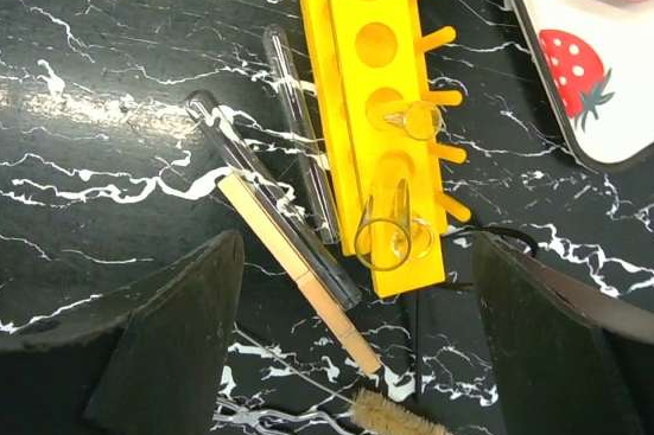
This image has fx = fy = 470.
In the approach direction, what's the distance between the fingertips and the strawberry-patterned plate at (632,70)?
=> 222 millimeters
how far left-right is the strawberry-patterned plate at (632,70) relative to the hand
=> right 219 millimeters
For alignment with the brush at (373,413), what lateral step should the arm take?
=> right 11 millimeters
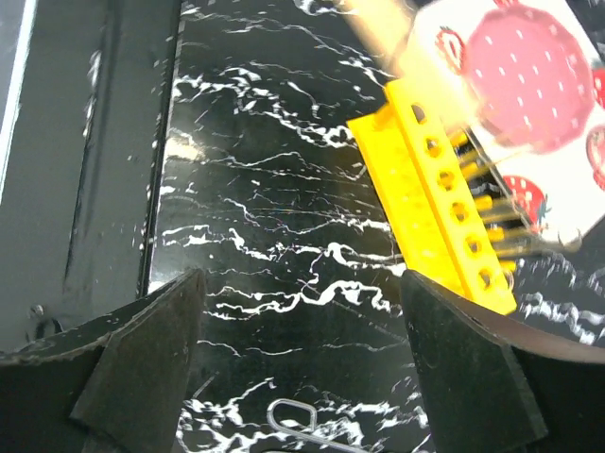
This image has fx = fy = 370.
In the approach direction, what's the distance between the fingertips and the yellow test-tube rack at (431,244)?
=> 160 millimeters
how far left-right is the yellow test-tube rack relative to the hand
=> right 136 millimeters
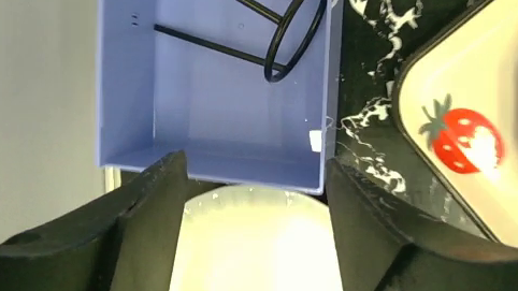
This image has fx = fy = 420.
In the approach direction, what's the distance between the fingertips and the glossy strawberry plate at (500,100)?
=> 113 millimeters
how far left-right is the glossy strawberry plate relative to the hand
=> right 169 millimeters
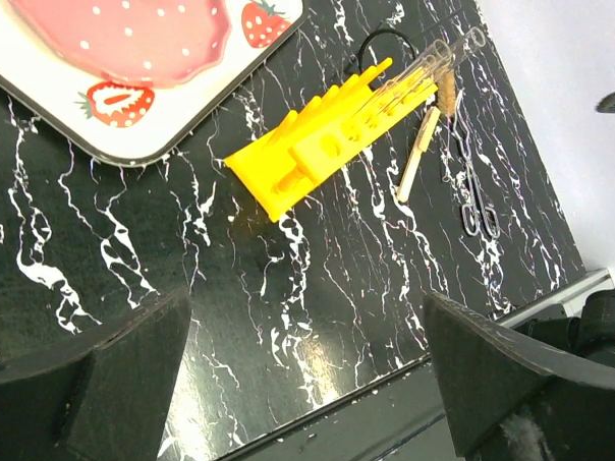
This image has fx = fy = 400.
In the approach direction, what's the distance between the fingertips and the strawberry-patterned plate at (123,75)?
=> 260 millimeters
how far left-right is the strawberry-patterned plate relative to the hand
=> left 169 millimeters
